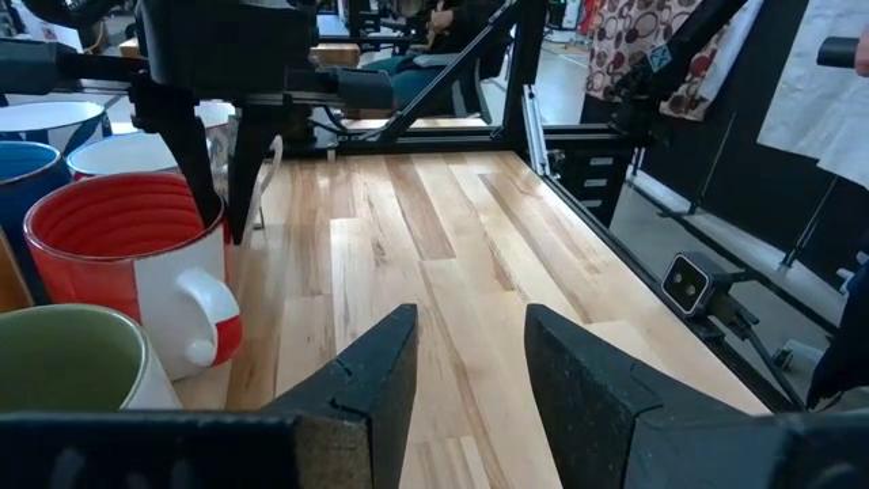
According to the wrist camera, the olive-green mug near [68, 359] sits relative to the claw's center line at 5.6 centimeters down.
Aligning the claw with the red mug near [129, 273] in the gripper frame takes 14.6 centimeters left and 2.1 centimeters down.
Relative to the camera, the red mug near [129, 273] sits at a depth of 19.2 centimeters.
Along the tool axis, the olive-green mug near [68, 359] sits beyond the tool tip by 6.7 centimeters.
